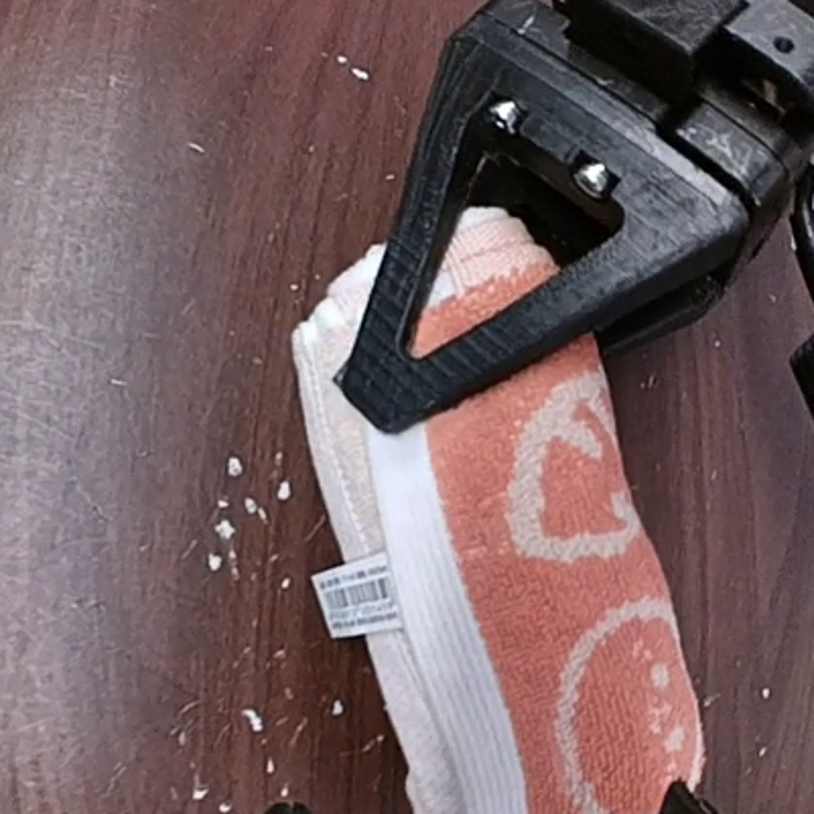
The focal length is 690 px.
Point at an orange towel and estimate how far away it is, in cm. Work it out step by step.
Location: (557, 717)
Endpoints: (395, 580), (635, 511)
Size in the image = sqrt((635 - 395)**2 + (580 - 511)**2) = 250 px
Physical size ~ 4.8 cm
Depth = focal length * physical size / size in the image = 690 * 4.8 / 250 = 13.2 cm
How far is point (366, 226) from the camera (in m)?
0.171
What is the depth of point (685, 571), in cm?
20.0
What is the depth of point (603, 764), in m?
0.122
